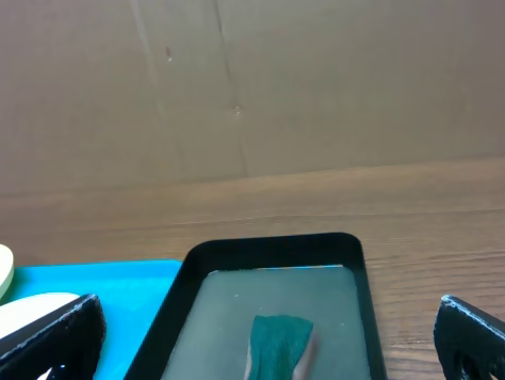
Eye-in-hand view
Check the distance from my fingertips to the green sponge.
19 centimeters
